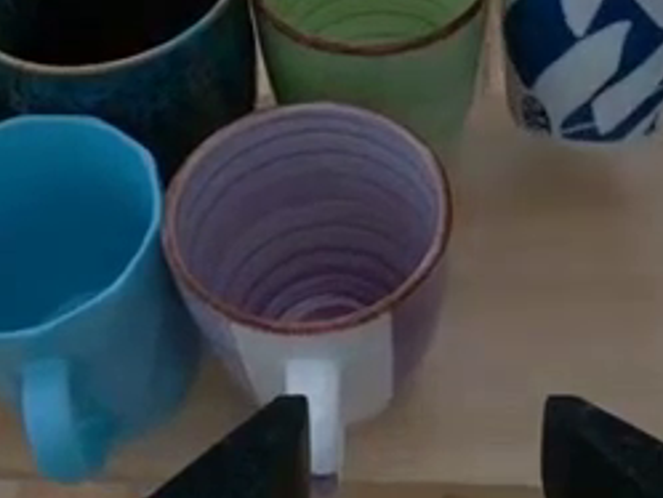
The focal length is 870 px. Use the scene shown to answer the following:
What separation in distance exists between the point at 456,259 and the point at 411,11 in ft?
0.34

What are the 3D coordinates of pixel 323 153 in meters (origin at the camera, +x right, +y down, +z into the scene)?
(-0.002, -0.031, 0.285)

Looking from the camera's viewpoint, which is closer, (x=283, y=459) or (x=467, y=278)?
(x=283, y=459)

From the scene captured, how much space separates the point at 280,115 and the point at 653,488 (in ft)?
0.71

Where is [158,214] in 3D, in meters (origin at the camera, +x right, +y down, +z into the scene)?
(-0.052, -0.010, 0.265)

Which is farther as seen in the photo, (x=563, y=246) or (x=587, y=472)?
(x=563, y=246)

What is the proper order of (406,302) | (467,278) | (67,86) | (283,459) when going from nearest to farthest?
(283,459)
(406,302)
(67,86)
(467,278)

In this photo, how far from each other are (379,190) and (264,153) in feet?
0.13

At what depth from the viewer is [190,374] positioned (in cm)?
32.5

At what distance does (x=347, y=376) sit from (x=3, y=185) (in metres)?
0.14

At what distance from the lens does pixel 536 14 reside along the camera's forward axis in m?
0.32

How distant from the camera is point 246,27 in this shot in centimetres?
31.7

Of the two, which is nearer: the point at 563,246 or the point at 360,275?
the point at 360,275

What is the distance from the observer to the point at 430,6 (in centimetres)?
34.5

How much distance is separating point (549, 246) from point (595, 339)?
4.8cm

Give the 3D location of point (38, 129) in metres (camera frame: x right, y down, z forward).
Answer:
(-0.097, -0.039, 0.291)

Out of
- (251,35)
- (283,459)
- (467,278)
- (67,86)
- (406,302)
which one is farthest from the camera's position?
(467,278)

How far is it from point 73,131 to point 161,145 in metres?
0.03

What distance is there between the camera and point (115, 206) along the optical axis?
1.009 ft

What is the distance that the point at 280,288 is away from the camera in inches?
12.04

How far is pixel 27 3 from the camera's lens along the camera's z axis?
331mm

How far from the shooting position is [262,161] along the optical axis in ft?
0.93

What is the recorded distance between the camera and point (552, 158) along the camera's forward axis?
0.39 meters
